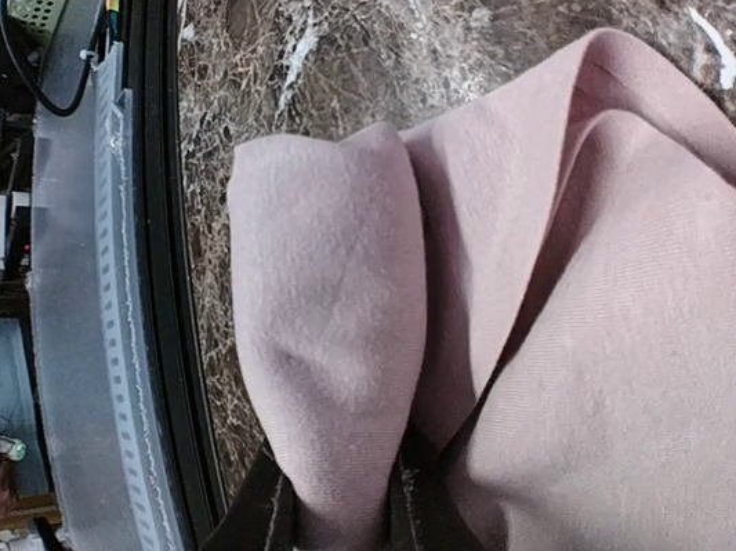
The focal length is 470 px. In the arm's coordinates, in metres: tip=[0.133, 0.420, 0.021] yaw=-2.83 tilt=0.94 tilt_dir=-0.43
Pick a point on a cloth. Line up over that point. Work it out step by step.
Cloth: pixel (535, 275)
Where the gripper would land: (383, 443)
Error right in the picture ~ 0.041 m
Error up in the picture ~ 0.039 m
Picture right, in the arm's axes = (cos(yaw), sin(yaw)) = (cos(-2.83), sin(-2.83)) = (-0.952, -0.307)
Picture up, in the arm's axes = (-sin(yaw), cos(yaw)) = (0.307, -0.952)
Move = error right * picture right + error up * picture up = 0.041 * (-0.952, -0.307) + 0.039 * (0.307, -0.952) = (-0.027, -0.050) m
Target = tip + move = (0.133, 0.420) + (-0.027, -0.050) = (0.106, 0.370) m
Length of the move = sqrt((-0.027)**2 + (-0.050)**2) = 0.057 m
Lined up before the move (within 0.02 m)? 0.057 >= 0.02, so no
